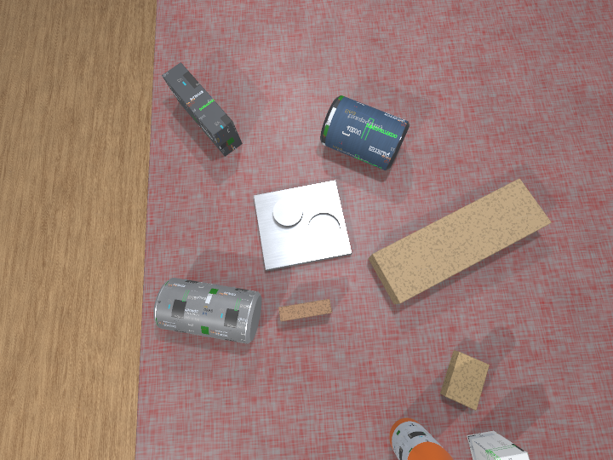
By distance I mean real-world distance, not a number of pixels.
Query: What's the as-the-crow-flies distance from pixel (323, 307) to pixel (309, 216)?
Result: about 13.3 centimeters
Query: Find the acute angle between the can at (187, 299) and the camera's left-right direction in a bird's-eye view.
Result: about 9°
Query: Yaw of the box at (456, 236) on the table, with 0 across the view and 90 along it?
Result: about 27°
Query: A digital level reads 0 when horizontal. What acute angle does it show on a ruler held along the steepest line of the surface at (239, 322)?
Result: about 13°
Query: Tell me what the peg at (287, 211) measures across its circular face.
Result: about 4.2 centimeters
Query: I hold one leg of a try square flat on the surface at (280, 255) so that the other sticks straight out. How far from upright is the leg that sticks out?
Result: about 0°
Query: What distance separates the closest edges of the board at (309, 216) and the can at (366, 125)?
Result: about 4.0 centimeters
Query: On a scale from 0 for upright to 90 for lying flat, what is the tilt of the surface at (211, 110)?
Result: about 90°
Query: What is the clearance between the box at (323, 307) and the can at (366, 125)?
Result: about 19.9 centimeters
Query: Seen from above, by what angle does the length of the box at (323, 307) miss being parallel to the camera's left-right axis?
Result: about 9°
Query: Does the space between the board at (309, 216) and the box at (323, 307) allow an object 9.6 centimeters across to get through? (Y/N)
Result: N
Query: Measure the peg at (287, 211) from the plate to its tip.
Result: about 1.0 centimeters
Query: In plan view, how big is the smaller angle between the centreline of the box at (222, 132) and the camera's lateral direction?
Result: about 50°
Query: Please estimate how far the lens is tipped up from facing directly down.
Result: about 14°
